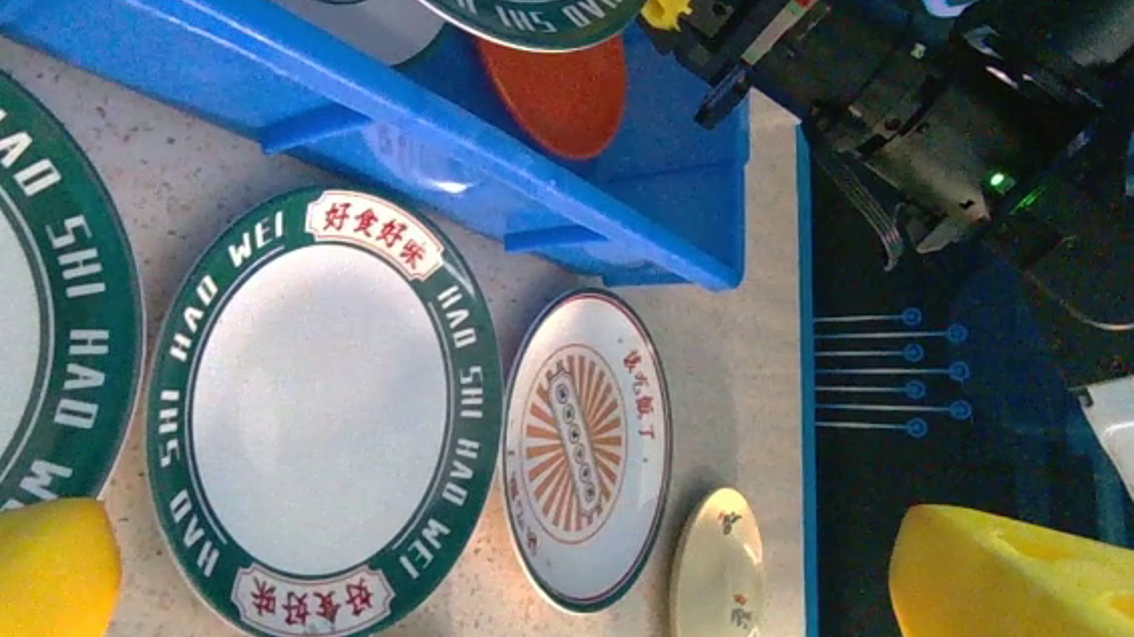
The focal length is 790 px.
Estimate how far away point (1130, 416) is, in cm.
27.7
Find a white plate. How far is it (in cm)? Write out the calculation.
Position in the image: (586, 429)
Edges: (587, 290), (587, 609)
Apparent size = 609 − 290 = 319 px
Real size ≈ 17.6 cm
Depth = focal length × real size / apparent size = 790 × 17.6 / 319 = 43.6 cm
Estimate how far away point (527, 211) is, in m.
0.350
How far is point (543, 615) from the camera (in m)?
0.424
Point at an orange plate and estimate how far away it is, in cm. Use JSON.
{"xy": [563, 97], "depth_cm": 44.0}
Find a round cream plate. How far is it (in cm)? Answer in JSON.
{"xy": [716, 585], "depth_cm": 58.4}
